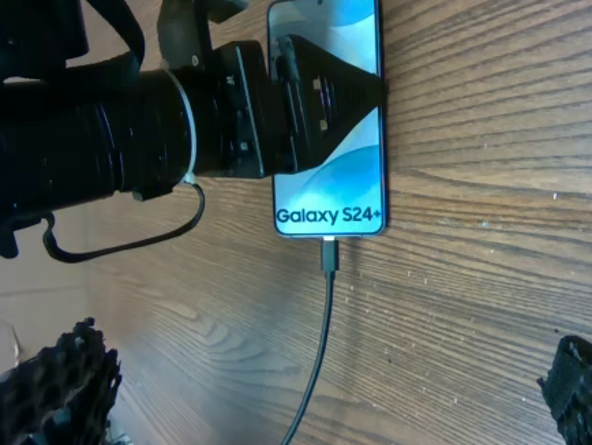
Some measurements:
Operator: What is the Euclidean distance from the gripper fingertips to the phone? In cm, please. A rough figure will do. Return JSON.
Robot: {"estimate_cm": 19}
